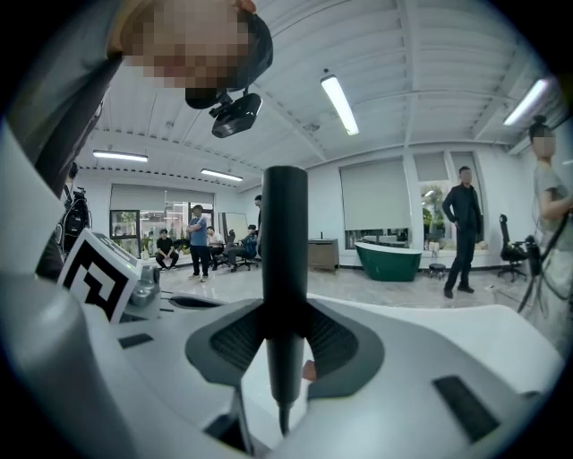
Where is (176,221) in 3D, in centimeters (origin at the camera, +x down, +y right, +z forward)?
(-25.9, -340.7, 338.7)

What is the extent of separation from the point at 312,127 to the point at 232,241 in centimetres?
334.6

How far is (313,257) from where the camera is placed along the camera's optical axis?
283.0 centimetres

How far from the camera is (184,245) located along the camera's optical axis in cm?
336.9

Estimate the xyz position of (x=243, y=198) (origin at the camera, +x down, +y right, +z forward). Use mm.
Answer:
(-1206, -1741, 4872)

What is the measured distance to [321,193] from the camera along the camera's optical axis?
3265mm

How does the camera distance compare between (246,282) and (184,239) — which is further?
(184,239)

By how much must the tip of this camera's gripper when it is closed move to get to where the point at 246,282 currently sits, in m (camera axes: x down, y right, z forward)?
(0.932, -0.788, 2.263)

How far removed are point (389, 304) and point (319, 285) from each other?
3.719 feet

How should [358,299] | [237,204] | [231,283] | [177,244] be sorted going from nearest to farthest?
[358,299] < [231,283] < [177,244] < [237,204]

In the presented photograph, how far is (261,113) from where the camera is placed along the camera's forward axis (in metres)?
1.639

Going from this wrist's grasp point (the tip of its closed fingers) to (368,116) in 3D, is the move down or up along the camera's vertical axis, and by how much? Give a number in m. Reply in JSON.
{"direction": "up", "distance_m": 1.950}

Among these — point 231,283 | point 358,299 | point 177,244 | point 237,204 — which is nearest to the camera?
point 358,299

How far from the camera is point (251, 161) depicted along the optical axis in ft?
10.167

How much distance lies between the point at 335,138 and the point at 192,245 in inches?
142.21

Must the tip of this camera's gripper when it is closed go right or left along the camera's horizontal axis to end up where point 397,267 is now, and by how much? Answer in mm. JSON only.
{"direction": "right", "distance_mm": 1817}

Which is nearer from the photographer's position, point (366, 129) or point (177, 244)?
point (366, 129)

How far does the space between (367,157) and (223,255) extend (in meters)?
4.220

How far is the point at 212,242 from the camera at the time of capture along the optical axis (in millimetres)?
3351

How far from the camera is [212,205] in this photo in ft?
14.022

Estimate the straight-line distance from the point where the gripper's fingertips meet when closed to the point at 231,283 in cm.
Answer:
261.7

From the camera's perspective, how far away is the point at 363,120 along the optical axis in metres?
1.761

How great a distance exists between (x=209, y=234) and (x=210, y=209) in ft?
4.329

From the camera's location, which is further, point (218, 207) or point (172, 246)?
point (218, 207)

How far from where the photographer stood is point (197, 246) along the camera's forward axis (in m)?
2.359

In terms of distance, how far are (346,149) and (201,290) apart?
13.139ft

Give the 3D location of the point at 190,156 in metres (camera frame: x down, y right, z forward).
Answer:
(-1.486, -1.983, 2.142)
